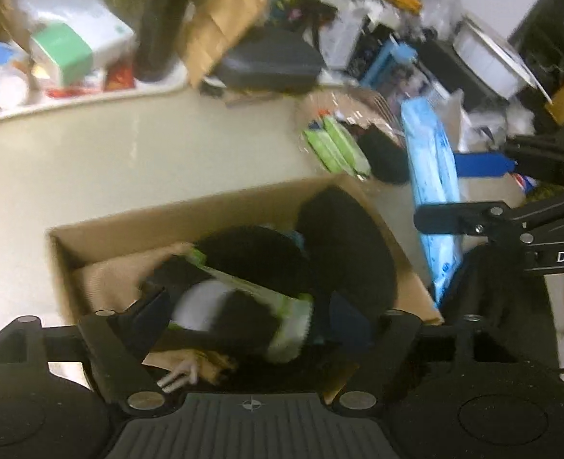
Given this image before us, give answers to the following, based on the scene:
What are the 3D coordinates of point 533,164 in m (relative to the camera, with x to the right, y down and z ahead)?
(0.174, -0.041, 0.196)

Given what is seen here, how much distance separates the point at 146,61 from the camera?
47.7 cm

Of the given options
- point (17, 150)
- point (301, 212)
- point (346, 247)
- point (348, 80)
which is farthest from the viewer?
point (348, 80)

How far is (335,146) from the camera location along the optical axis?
1.858 feet

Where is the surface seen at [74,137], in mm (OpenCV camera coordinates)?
(-275, -121, 405)

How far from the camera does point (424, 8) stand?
0.818 m

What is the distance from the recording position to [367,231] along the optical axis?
27.9cm

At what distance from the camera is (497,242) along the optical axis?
0.154 m

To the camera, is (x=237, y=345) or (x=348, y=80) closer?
(x=237, y=345)

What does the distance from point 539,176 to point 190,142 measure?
435mm

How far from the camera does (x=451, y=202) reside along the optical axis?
18.1 centimetres

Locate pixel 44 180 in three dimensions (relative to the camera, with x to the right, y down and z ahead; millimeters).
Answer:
(-286, -57, 359)

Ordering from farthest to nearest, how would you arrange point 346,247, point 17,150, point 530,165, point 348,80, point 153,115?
point 348,80
point 153,115
point 17,150
point 346,247
point 530,165

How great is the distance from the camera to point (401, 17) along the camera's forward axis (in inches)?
30.53

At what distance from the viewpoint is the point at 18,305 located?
28.2 cm

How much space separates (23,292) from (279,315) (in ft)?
0.883

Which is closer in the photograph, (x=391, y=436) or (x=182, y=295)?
(x=391, y=436)

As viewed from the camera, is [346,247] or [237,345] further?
[346,247]

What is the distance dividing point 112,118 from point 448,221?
45.0 centimetres

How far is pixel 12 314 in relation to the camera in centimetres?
27.4

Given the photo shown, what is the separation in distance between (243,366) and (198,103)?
0.448 m

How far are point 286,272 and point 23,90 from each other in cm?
41.0

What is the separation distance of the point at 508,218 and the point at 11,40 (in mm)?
645
